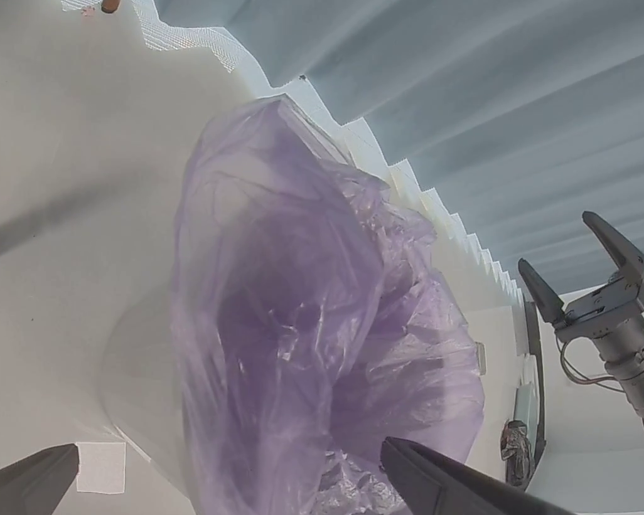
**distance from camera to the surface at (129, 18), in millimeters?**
It's roughly 387 mm from the lens.

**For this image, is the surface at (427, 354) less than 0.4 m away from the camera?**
Yes

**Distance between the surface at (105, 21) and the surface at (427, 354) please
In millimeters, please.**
Looks like 583 mm.

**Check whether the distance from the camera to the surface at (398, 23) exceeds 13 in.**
Yes

